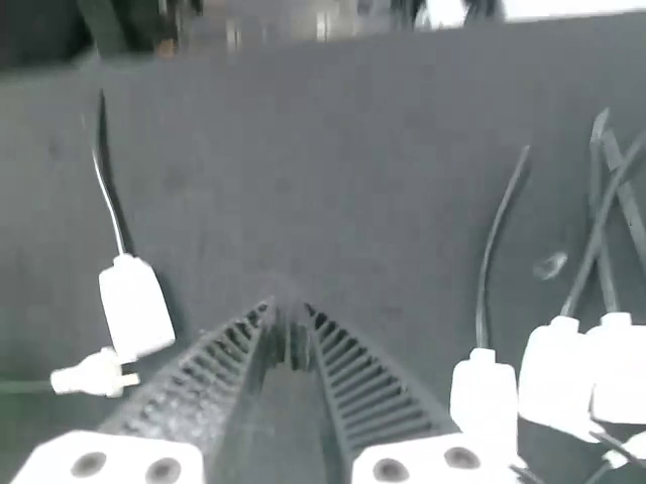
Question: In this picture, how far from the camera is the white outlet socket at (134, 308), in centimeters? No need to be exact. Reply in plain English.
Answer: The camera is separated from the white outlet socket at (134, 308) by 28 cm.

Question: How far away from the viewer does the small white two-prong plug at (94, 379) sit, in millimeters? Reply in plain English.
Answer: Measured from the camera, the small white two-prong plug at (94, 379) is 277 mm away.

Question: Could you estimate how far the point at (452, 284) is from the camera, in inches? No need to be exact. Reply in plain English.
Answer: Seen from the camera, the point at (452, 284) lies at a depth of 11 in.

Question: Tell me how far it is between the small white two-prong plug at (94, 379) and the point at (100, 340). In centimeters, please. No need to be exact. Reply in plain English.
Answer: The 3D distance between the small white two-prong plug at (94, 379) and the point at (100, 340) comes to 2 cm.

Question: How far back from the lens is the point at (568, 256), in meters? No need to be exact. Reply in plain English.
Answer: From the lens, the point at (568, 256) is about 0.27 m away.

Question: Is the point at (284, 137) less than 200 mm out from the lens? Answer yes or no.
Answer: No.

